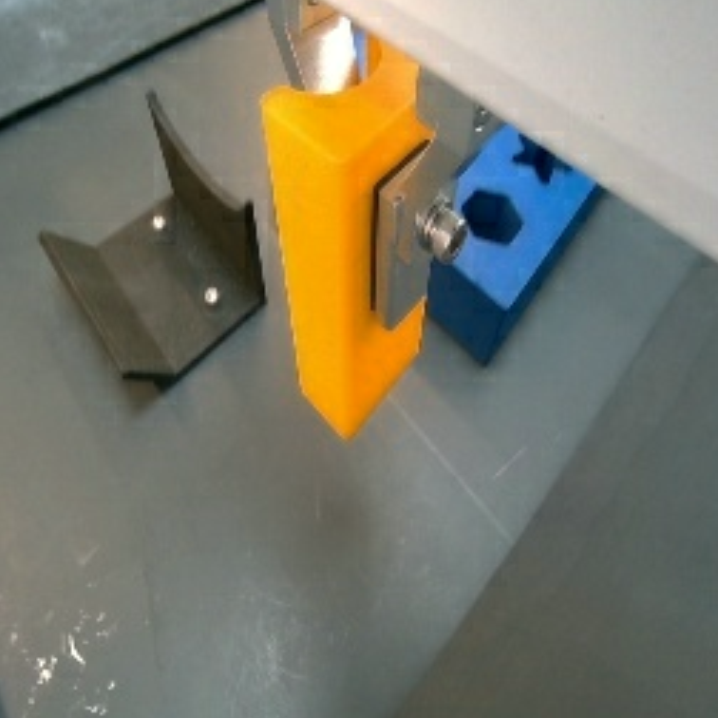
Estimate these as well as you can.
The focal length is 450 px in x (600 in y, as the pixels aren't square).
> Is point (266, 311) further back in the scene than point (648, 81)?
yep
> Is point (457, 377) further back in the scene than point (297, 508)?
yep
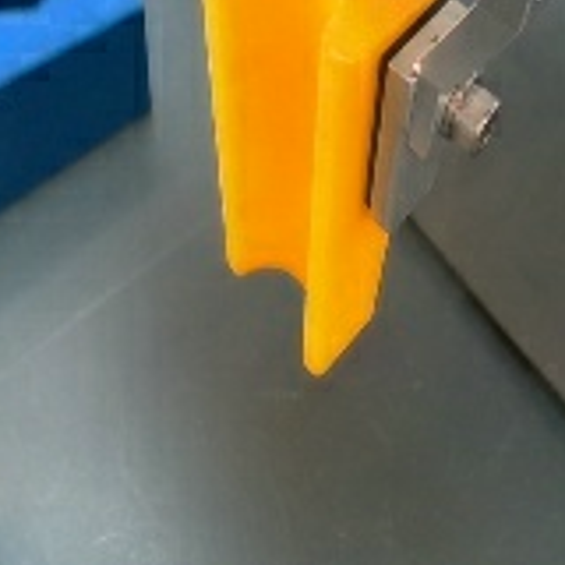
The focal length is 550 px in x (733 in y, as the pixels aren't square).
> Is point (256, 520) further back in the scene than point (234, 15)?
yep
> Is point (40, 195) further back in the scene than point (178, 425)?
yep
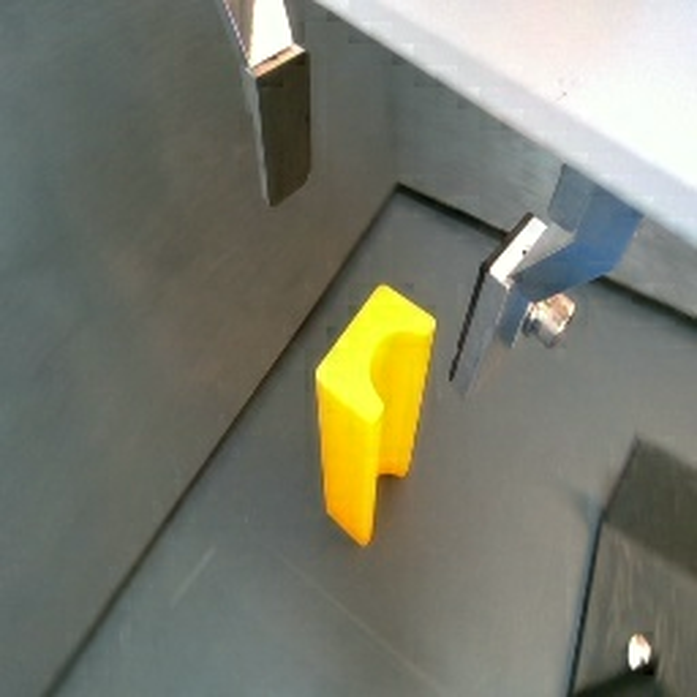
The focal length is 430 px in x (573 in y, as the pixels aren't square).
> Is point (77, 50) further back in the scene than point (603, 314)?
nope
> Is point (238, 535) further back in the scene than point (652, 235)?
nope
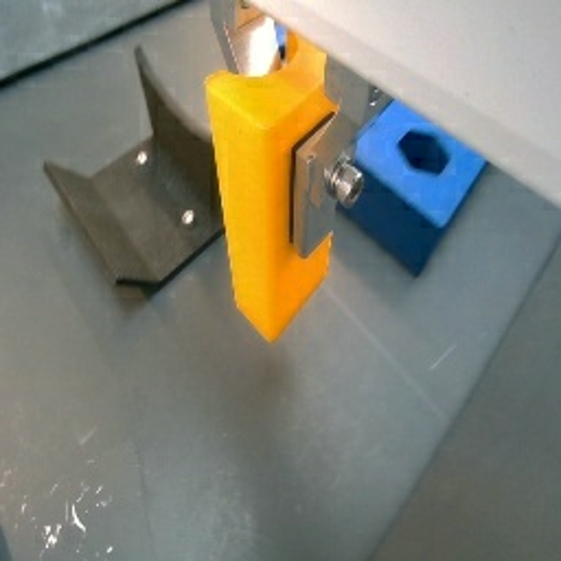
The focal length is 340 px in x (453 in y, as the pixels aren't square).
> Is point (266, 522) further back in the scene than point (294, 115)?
yep
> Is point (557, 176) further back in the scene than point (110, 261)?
nope
